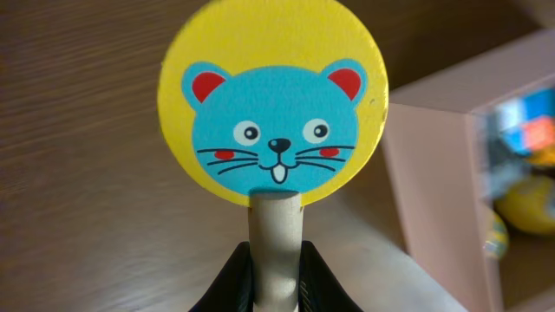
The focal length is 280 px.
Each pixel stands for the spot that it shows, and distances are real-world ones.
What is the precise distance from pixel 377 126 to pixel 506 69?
19.4 cm

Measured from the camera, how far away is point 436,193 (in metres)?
0.217

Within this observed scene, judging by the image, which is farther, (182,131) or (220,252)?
(220,252)

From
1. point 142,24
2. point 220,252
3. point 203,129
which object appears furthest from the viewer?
point 220,252

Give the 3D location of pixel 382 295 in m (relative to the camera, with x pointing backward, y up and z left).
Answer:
(-0.315, -0.157, -0.117)

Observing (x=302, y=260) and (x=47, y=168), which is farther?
(x=47, y=168)

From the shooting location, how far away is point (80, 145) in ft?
0.712

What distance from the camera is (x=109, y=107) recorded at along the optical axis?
8.43 inches

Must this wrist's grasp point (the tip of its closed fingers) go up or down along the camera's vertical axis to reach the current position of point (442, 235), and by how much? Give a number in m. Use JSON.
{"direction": "down", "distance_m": 0.031}

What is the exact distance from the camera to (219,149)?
0.246 ft

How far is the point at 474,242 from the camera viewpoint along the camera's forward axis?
194 mm

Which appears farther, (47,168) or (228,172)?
(47,168)

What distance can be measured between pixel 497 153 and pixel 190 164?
8.82 inches

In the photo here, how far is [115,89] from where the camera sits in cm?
21.2

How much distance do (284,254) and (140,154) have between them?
0.610 feet

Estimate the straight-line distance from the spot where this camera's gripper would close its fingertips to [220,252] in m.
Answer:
0.185

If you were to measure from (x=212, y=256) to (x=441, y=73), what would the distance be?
0.270 metres

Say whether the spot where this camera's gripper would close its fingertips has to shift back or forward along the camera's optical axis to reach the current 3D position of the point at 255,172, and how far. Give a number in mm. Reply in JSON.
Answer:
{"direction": "back", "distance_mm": 17}

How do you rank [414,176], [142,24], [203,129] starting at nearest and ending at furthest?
[203,129] < [142,24] < [414,176]

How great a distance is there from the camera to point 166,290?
263mm

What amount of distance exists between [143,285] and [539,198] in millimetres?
368

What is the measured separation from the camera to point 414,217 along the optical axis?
26.8cm

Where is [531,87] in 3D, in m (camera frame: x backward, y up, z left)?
(-0.164, 0.040, -0.148)

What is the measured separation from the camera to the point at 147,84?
215 mm

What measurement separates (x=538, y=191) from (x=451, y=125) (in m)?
0.156

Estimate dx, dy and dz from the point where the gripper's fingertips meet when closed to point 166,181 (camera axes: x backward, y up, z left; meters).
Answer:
(-0.142, 0.013, 0.093)

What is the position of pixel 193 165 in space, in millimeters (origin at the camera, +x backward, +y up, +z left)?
(-78, -3, 23)
